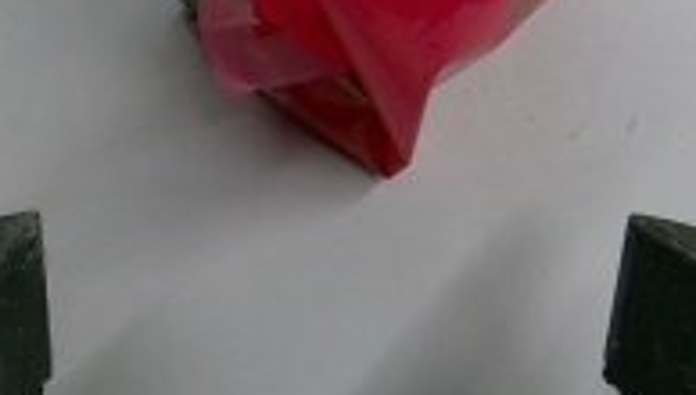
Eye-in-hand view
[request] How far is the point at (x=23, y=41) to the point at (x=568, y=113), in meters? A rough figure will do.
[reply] My estimate is 0.10 m.
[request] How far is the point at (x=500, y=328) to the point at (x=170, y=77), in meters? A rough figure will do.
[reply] My estimate is 0.07 m.
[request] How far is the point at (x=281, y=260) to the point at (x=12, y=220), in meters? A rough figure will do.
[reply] My estimate is 0.05 m.
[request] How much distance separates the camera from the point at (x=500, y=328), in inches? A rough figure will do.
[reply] It's about 5 in away.
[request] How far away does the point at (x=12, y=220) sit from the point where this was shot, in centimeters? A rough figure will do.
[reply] I'd estimate 9 cm.
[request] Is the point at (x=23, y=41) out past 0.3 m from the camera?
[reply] no
